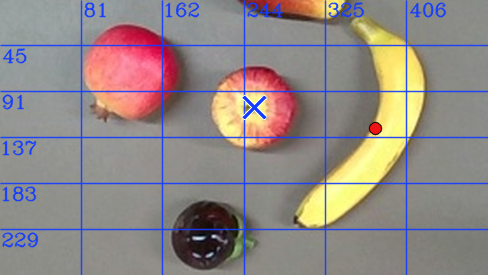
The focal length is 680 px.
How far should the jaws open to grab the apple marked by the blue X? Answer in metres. Best guess: 0.068 m.
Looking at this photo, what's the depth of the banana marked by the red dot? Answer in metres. Somewhere near 0.586 m.
